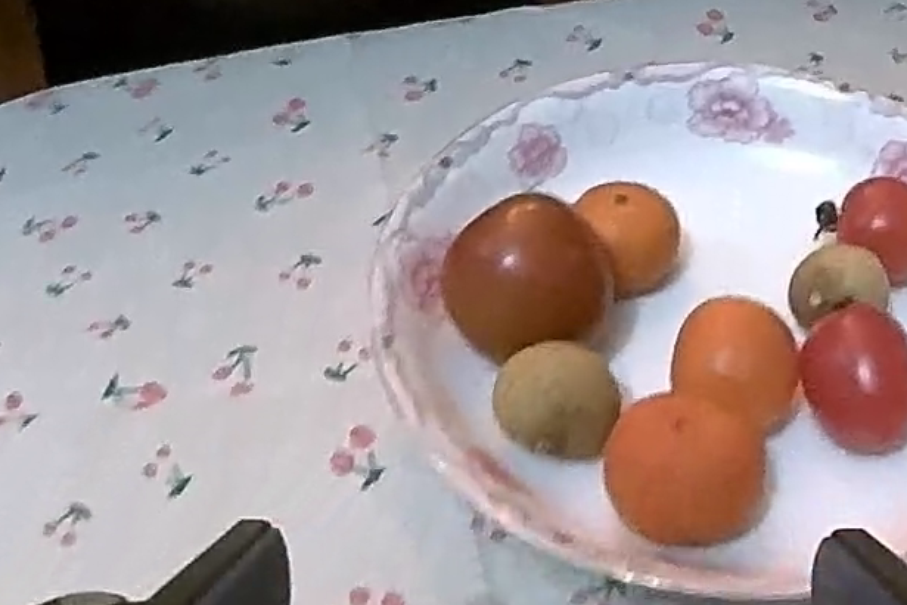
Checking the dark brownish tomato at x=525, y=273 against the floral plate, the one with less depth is the dark brownish tomato.
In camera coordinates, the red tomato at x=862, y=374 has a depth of 24.5 cm.
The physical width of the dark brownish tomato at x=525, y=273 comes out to 4.0 cm.
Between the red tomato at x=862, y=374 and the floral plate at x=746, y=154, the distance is 9.8 cm.
